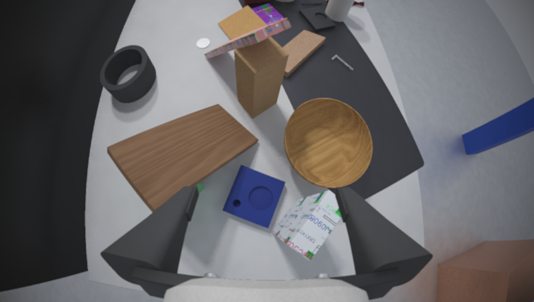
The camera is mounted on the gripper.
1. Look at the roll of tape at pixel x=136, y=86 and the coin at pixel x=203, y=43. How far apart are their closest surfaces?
around 9.0 cm
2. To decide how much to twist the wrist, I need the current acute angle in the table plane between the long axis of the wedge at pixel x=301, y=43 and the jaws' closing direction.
around 50°
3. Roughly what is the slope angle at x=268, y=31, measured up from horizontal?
around 41°
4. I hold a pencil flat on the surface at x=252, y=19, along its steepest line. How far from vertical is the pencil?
around 76°
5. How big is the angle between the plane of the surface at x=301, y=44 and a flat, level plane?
around 17°
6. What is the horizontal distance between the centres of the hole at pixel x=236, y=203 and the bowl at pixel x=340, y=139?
around 14.7 cm
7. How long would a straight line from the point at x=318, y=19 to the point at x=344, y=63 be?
around 12.5 cm
